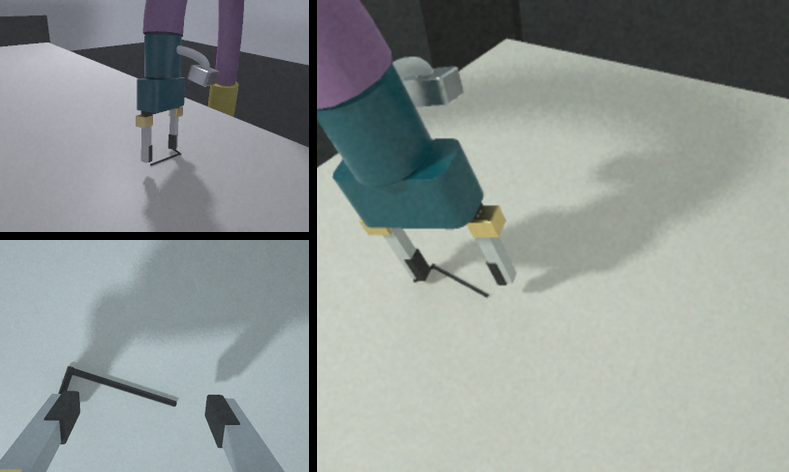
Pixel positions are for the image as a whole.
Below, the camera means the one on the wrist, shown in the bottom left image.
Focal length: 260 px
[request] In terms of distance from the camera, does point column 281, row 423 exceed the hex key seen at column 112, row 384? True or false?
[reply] True
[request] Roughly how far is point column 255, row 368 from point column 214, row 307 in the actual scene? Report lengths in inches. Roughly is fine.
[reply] 2 in
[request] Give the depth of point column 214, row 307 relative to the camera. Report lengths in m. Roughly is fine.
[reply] 0.16 m
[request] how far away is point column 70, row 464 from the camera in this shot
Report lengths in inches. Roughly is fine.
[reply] 6 in
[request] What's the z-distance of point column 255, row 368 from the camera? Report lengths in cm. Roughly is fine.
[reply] 18 cm
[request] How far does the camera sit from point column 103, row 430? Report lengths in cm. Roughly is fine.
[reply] 16 cm
